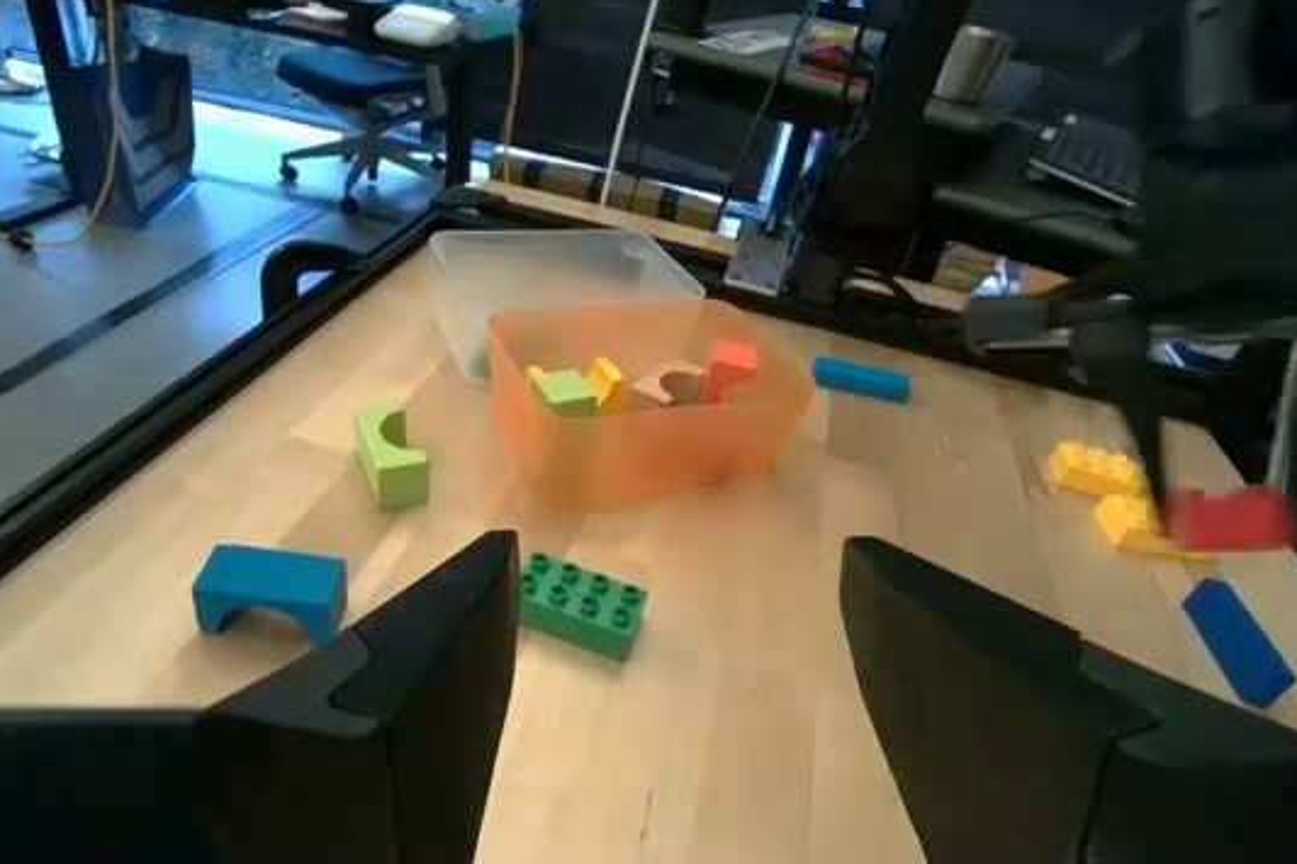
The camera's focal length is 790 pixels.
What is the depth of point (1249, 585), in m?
0.506
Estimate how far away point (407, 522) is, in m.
0.442
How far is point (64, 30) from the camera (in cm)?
249.2
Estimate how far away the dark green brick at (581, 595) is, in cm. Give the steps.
True size: about 3.6 cm
Edge pixels: (566, 639), (591, 570)
Apparent size = sqrt((591 - 566)^2 + (639 - 570)^2) = 73 px
Distance = focal length * true size / apparent size = 790 * 3.6 / 73 = 39.0 cm
